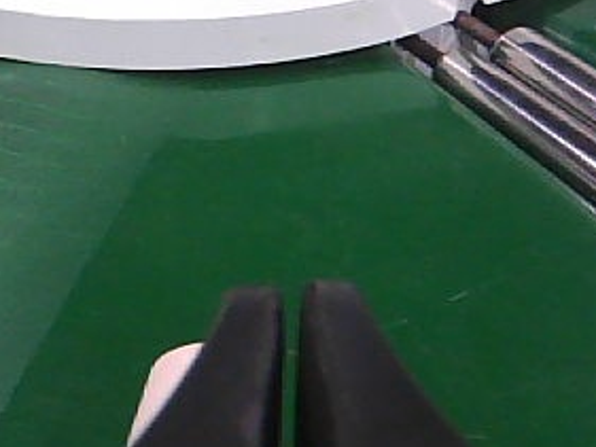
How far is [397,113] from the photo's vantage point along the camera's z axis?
541 mm

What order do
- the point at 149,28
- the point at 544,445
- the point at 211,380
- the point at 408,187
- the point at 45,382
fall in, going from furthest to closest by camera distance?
the point at 149,28
the point at 408,187
the point at 45,382
the point at 544,445
the point at 211,380

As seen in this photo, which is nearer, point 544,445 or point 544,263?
point 544,445

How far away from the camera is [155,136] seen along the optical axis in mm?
524

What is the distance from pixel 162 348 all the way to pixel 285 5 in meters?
0.223

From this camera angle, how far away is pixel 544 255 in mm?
453

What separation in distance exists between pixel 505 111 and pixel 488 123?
12mm

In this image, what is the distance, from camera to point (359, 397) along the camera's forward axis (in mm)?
99

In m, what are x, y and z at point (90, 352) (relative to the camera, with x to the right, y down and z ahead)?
(-0.080, 0.049, 0.412)

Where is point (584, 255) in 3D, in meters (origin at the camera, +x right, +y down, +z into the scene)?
(0.121, 0.013, 0.453)

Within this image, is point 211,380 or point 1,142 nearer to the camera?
point 211,380

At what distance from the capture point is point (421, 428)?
0.094m

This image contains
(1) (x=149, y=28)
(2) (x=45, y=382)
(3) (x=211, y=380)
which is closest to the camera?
(3) (x=211, y=380)

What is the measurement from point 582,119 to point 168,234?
225 mm

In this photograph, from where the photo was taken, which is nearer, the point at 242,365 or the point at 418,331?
the point at 242,365

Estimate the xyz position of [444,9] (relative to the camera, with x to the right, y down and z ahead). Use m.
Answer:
(0.084, -0.123, 0.595)

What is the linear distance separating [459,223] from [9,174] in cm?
21.2

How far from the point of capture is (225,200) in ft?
1.587

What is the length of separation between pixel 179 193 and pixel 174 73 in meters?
0.106

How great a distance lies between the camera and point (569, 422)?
1.259 ft

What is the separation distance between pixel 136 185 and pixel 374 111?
0.131m

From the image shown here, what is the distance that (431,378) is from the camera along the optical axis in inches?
15.80

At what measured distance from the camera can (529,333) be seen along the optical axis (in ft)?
1.369
